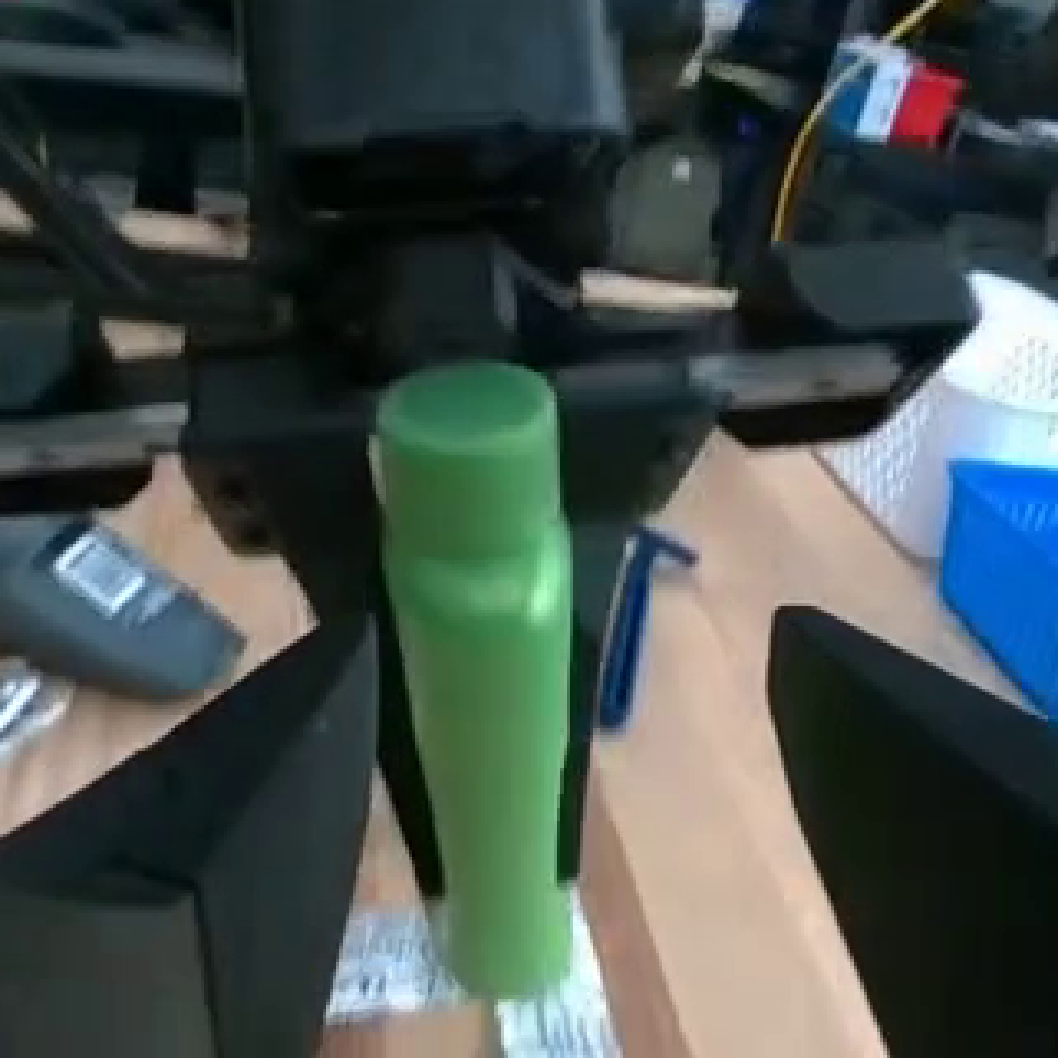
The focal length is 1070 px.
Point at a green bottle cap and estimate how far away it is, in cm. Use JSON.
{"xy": [472, 469], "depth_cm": 12.5}
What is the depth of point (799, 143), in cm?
218.6
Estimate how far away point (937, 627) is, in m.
0.444
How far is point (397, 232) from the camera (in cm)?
16.7
